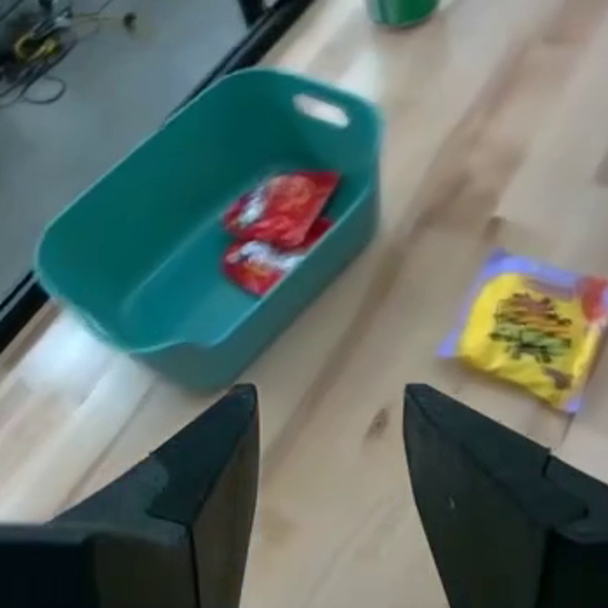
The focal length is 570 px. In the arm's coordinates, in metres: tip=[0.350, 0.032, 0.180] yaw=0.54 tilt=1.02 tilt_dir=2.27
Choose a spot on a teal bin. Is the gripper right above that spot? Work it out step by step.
Teal bin: pixel (155, 252)
Going straight down, the gripper lands at: (409, 593)
Error right in the image ~ -0.150 m
Error up in the image ~ 0.229 m
Image right, in the arm's axes = (cos(yaw), sin(yaw)) = (cos(0.54), sin(0.54)) = (0.858, 0.514)
Image up, in the arm's axes = (-sin(yaw), cos(yaw)) = (-0.514, 0.858)
Move = error right * image right + error up * image up = -0.150 * (0.858, 0.514) + 0.229 * (-0.514, 0.858) = (-0.246, 0.119) m
Target = tip + move = (0.350, 0.032) + (-0.246, 0.119) = (0.104, 0.151) m
Distance to move = sqrt((-0.246)**2 + 0.119**2) = 0.273 m
Lined up (within 0.02 m)? 0.273 >= 0.02, so no
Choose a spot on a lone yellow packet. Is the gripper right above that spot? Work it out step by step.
Lone yellow packet: pixel (534, 330)
Going straight down, the gripper lands at: (409, 593)
Error right in the image ~ 0.081 m
Error up in the image ~ 0.115 m
Image right, in the arm's axes = (cos(yaw), sin(yaw)) = (cos(0.54), sin(0.54)) = (0.858, 0.514)
Image up, in the arm's axes = (-sin(yaw), cos(yaw)) = (-0.514, 0.858)
Move = error right * image right + error up * image up = 0.081 * (0.858, 0.514) + 0.115 * (-0.514, 0.858) = (0.010, 0.140) m
Target = tip + move = (0.350, 0.032) + (0.010, 0.140) = (0.360, 0.172) m
Distance to move = sqrt(0.010**2 + 0.140**2) = 0.140 m
Lined up (within 0.02 m)? 0.140 >= 0.02, so no
